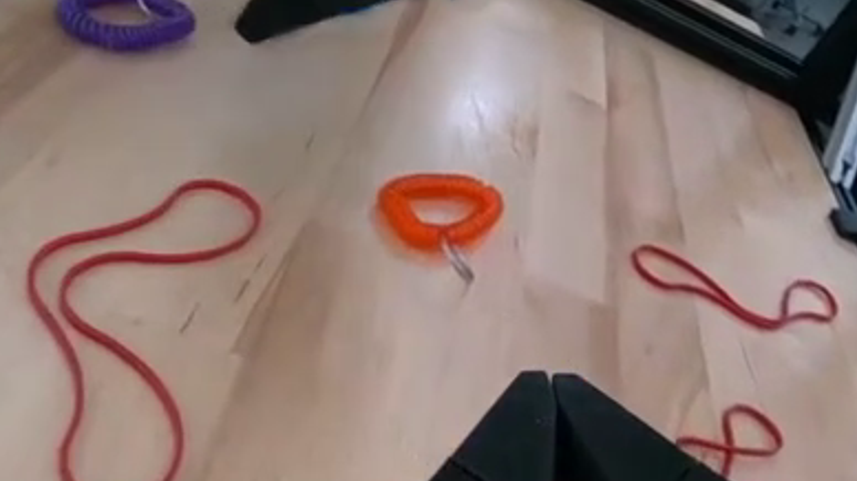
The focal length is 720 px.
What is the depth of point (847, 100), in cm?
56.8
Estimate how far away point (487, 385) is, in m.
0.260
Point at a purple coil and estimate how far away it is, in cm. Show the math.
Pixel: (124, 38)
Edges: (58, 15), (193, 15)
Size in the image = 193 - 58 = 135 px
Physical size: about 5.8 cm
Depth = focal length * physical size / size in the image = 720 * 5.8 / 135 = 30.9 cm
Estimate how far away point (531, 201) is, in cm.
35.3
